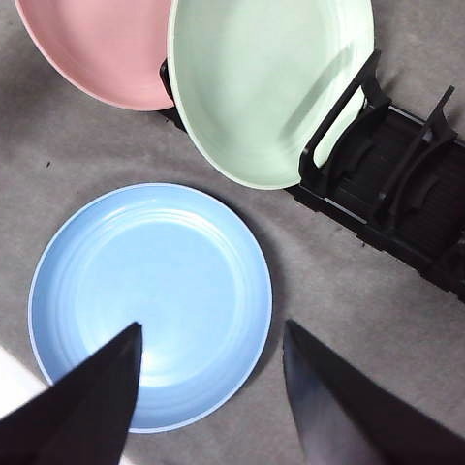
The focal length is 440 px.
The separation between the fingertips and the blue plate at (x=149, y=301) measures 10.1 inches.
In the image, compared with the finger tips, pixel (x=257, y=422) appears lower.
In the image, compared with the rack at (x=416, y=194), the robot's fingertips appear lower.
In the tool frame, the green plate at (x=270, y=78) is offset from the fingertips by 1.9 inches right, 2.3 inches up and 10.7 inches forward.
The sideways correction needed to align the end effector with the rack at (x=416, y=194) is 6.7 inches right.
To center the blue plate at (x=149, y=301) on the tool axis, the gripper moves 2.1 inches left and 4.7 inches down.
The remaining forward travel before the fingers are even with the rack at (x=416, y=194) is 9.6 inches.
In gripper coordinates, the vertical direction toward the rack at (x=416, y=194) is down.
